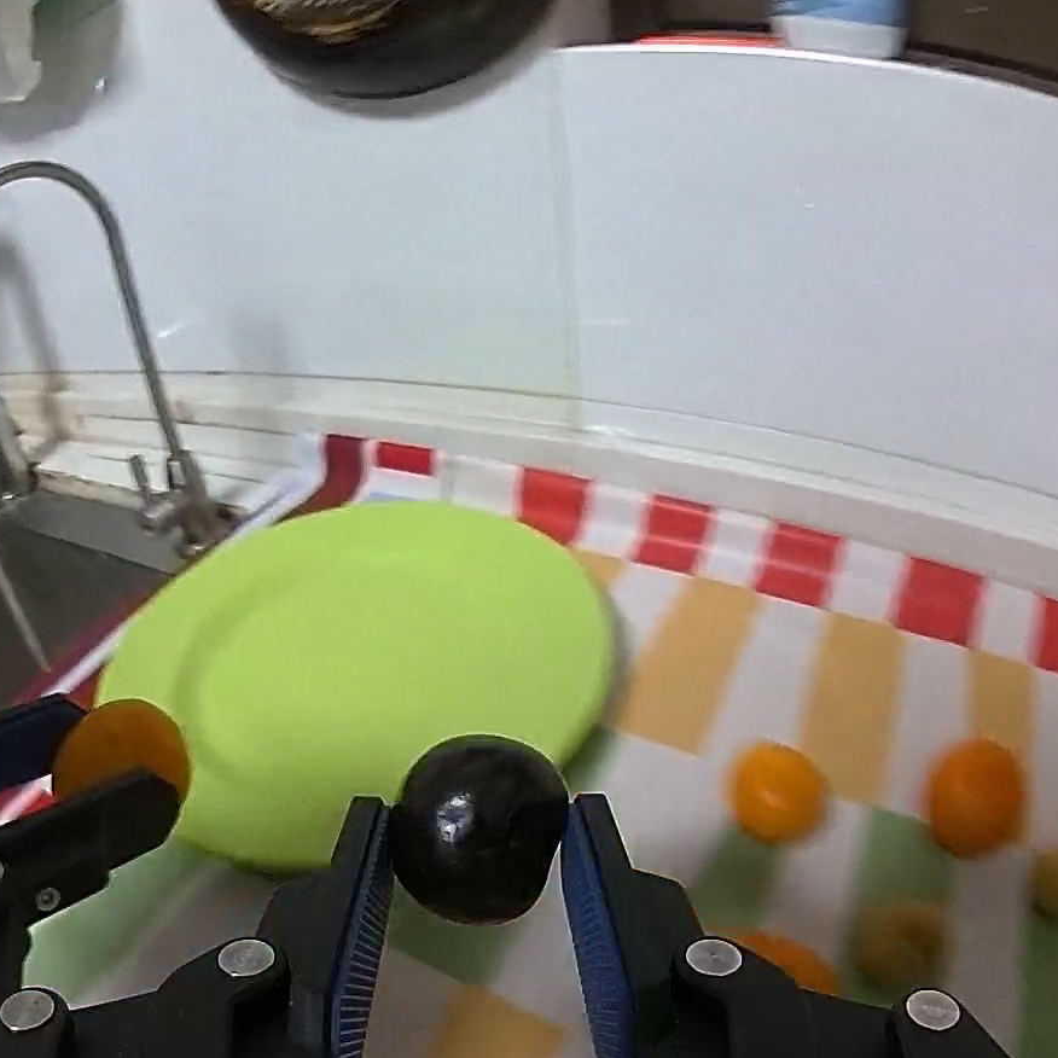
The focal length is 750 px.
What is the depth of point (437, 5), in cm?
24.2
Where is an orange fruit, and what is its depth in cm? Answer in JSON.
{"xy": [778, 791], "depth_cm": 22.1}
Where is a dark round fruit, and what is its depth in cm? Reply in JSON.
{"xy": [476, 824], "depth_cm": 10.8}
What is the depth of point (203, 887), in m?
0.24
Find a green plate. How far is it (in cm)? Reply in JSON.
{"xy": [335, 644], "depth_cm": 33.0}
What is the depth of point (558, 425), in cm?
39.4
